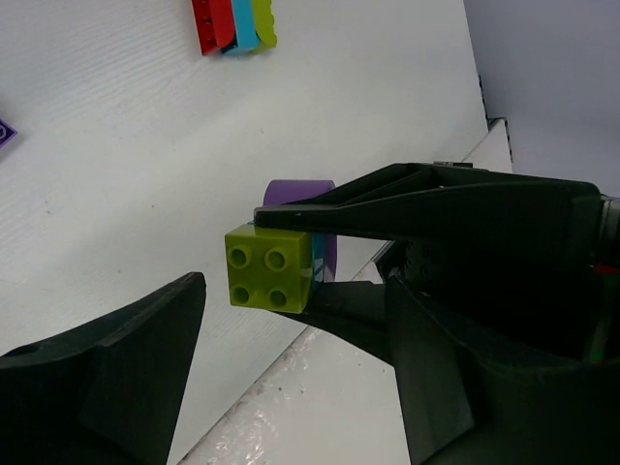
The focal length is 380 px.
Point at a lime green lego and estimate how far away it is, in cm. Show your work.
Location: (267, 261)
Edge pixels: (227, 264), (311, 273)
Span in pixels = √((311 - 227)² + (273 - 264)²) = 84 px
True span ≈ 3.5 cm
Distance from the camera = focal length · true span / span in pixels = 380 · 3.5 / 84 = 15.8 cm
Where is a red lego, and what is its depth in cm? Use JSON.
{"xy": [216, 23], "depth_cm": 29.4}
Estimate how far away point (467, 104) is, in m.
0.595
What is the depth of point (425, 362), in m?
0.097
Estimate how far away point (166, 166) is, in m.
0.319
